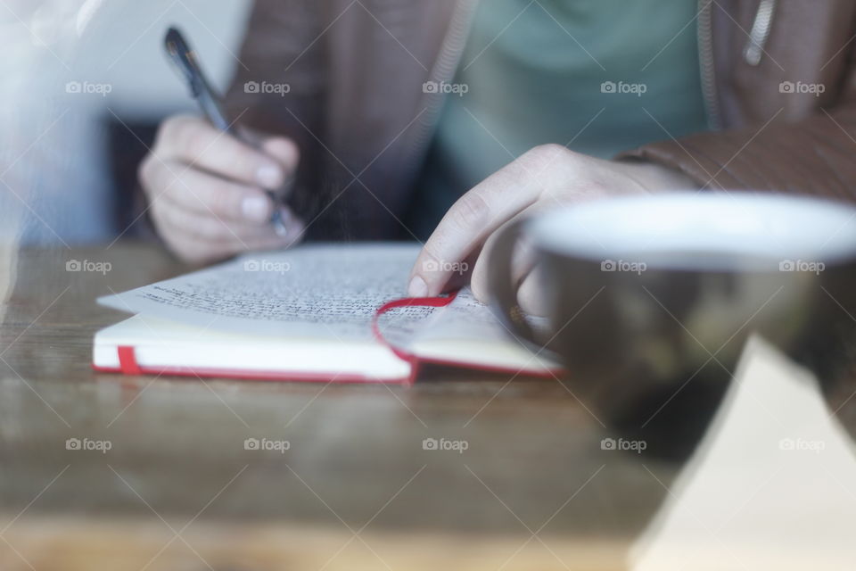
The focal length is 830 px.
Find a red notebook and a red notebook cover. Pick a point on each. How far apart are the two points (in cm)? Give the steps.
Red notebook: at (307, 322), depth ~ 34.0 cm
Red notebook cover: at (299, 375), depth ~ 32.5 cm
Gap in the image plane ~ 2.0 cm
Depth gap = 34.0 - 32.5 = 1.5 cm
Straight-line distance = sqrt(gap in the image plane**2 + depth gap**2) = sqrt(2.0**2 + 1.5**2) = 2.5 cm
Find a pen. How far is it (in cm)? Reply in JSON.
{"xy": [214, 109], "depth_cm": 51.8}
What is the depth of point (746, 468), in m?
0.298
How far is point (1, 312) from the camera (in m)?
0.389
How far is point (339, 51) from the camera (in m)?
0.729
